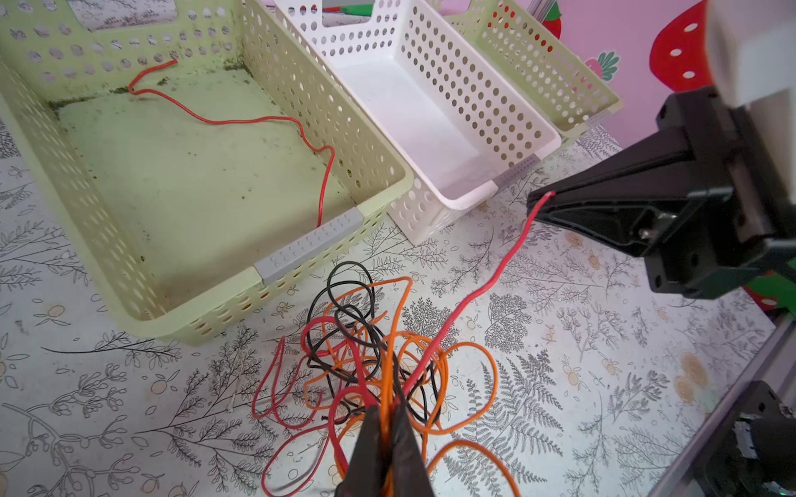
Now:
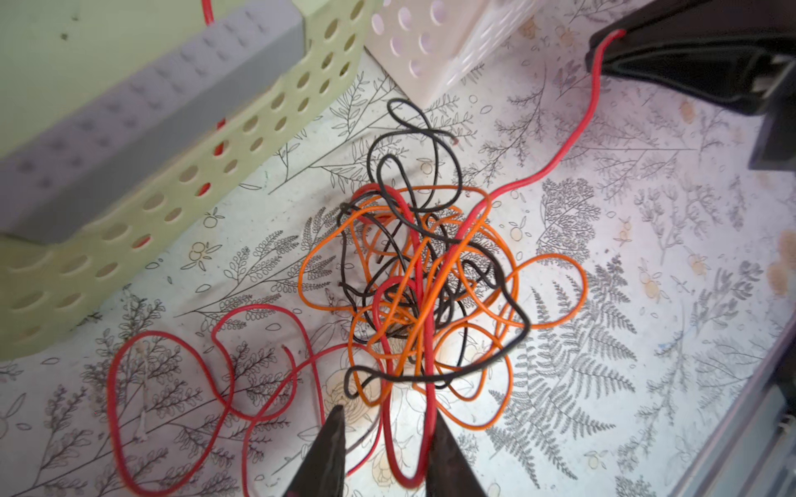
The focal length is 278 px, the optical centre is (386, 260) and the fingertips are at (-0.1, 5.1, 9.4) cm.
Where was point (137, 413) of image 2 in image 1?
[231, 394]
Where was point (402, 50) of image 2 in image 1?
[405, 217]
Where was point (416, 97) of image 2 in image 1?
[412, 238]
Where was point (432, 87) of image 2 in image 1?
[420, 235]
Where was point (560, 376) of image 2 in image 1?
[501, 430]
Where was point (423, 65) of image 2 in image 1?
[415, 225]
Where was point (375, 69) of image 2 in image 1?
[391, 222]
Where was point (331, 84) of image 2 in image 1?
[366, 230]
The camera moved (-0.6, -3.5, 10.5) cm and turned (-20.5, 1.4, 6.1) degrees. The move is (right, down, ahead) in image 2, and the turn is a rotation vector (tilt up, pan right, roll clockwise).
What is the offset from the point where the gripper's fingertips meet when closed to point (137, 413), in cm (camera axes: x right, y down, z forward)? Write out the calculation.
Same point in image 1: (231, 394)
Lens distortion: small
With the camera's turn undone = (231, 394) rotated by (20.5, -1.4, -6.1) degrees = (248, 301)
Shift in y = 301 - 413 = -112 px
Pixels from centre = 301 - 260 = 41 px
Depth = (focal length · move down - pixels from centre · move ahead) / shift = (278 · (-3.5) - 41 · 10.5) / (-112) = (-973 - 430.5) / (-112) = -1403.5 / (-112) = 12.5 cm
Right of the camera ≈ -11.2 cm
Down from the camera ≈ 6.4 cm
From the fingertips = (right, down, depth) - fingertips = (-11.2, 6.4, 12.5) - (-0.1, 5.1, 9.4) = (-11.1, 1.3, 3.1) cm
Between the fingers? no
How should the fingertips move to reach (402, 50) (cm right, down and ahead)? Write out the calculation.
Same point in image 1: (405, 217)
Lens distortion: small, but non-square pixels can throw off triangulation
Estimated depth ≈ 15.0 cm
Right of the camera ≈ 0.9 cm
Down from the camera ≈ -10.6 cm
From the fingertips = (right, down, depth) - fingertips = (0.9, -10.6, 15.0) - (-0.1, 5.1, 9.4) = (1.0, -15.7, 5.6) cm
Between the fingers? no
